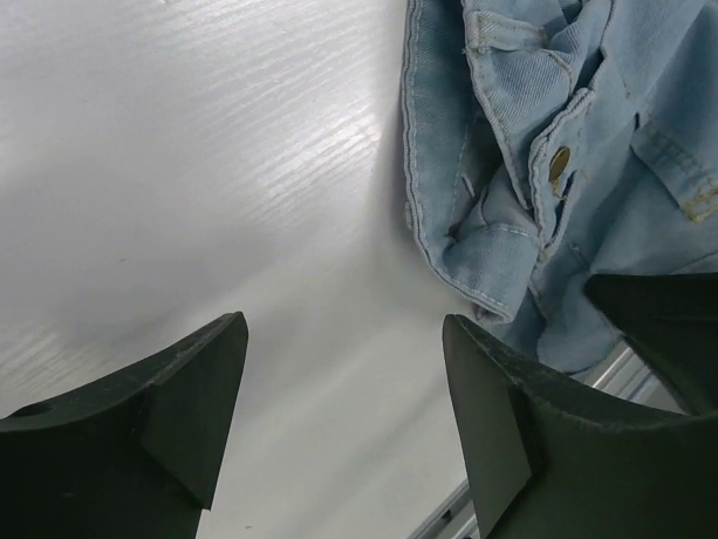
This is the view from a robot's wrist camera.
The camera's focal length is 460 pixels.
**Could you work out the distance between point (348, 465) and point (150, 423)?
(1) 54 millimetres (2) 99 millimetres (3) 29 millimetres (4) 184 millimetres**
4

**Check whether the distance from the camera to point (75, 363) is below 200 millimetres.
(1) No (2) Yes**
2

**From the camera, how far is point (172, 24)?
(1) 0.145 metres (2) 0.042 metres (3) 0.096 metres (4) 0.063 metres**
1

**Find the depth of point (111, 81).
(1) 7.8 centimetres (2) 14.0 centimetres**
2

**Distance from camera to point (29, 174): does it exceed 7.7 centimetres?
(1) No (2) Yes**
2

